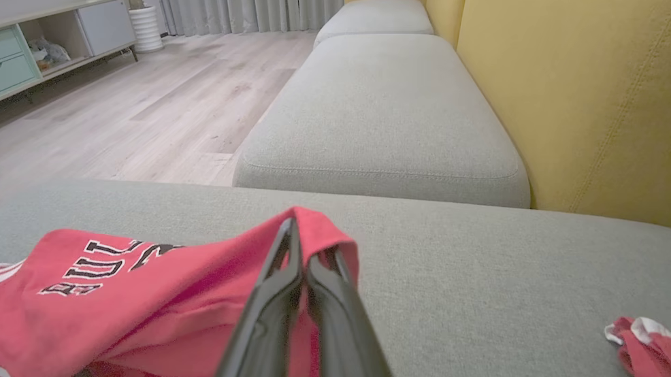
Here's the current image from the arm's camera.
Checking the yellow backrest near [614, 65] against pixel [544, 38], the farther from the camera turns out to be pixel [544, 38].
Of pixel [78, 61] and pixel [138, 118], the more distant from the viewpoint is pixel [78, 61].
The actual distance between the yellow backrest near [614, 65] and pixel [62, 220] is close to 0.80 m.
In this photo, of pixel [206, 146] and pixel [256, 1], the one closer to the camera is pixel [206, 146].
